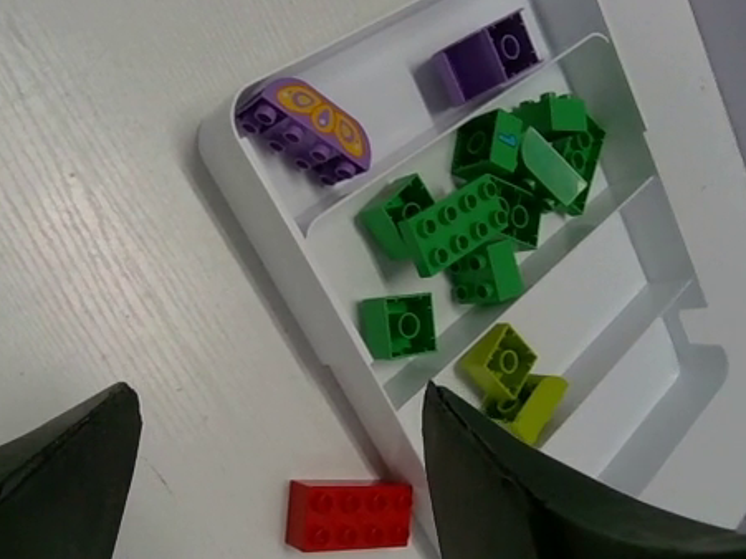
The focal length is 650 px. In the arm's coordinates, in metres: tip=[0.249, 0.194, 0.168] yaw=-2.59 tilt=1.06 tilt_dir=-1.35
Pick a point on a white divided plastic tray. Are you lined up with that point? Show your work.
White divided plastic tray: at (609, 277)
Where the gripper would land, going straight down: (117, 389)
Error right in the image: about 0.336 m
Error up in the image: about 0.079 m
Image right, in the arm's axes = (cos(yaw), sin(yaw)) = (cos(-2.59), sin(-2.59)) = (-0.852, -0.524)
Image up, in the arm's axes = (-sin(yaw), cos(yaw)) = (0.524, -0.852)
Move = error right * image right + error up * image up = 0.336 * (-0.852, -0.524) + 0.079 * (0.524, -0.852) = (-0.245, -0.243) m
Goal = tip + move = (0.249, 0.194) + (-0.245, -0.243) = (0.004, -0.049) m
Length of the move = sqrt((-0.245)^2 + (-0.243)^2) = 0.345 m
Lined up (within 0.02 m)? 0.345 >= 0.02, so no
